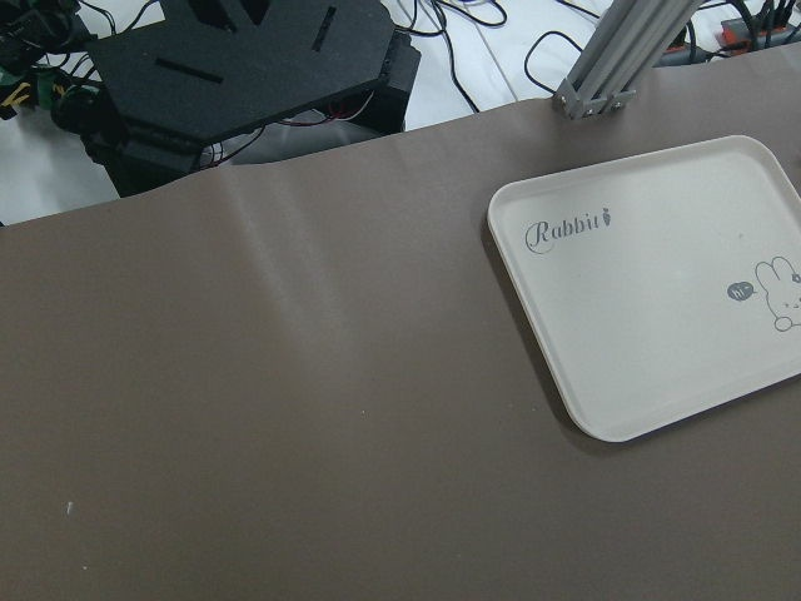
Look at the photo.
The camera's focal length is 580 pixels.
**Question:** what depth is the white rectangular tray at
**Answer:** The distance from the camera to the white rectangular tray is 48.4 centimeters.

